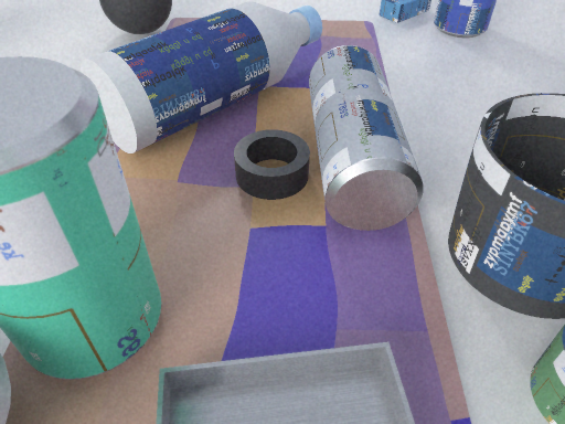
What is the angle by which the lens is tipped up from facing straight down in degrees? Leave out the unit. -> 45
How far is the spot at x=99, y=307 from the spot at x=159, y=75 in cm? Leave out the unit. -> 16.5
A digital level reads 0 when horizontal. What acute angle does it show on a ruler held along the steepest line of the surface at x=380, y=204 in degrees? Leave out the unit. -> 90
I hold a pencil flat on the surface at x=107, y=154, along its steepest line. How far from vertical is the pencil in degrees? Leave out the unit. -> 0
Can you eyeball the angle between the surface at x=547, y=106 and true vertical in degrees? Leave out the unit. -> 1
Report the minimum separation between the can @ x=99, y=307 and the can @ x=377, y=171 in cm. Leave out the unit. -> 9.6
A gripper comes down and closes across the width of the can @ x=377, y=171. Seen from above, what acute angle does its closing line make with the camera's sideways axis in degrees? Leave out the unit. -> 2
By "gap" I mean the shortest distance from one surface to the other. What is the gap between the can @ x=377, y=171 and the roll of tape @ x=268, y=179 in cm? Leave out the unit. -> 0.5
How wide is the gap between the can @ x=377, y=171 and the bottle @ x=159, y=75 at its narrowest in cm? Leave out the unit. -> 2.6
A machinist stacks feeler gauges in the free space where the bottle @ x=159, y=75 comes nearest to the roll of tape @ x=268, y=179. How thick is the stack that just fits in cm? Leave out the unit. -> 3.9
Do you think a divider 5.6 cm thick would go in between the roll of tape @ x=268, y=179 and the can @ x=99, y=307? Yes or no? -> Yes.
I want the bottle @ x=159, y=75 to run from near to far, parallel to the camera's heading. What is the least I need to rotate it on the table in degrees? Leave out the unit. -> 46
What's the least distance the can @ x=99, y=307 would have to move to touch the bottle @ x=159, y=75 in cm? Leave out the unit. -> 8.1
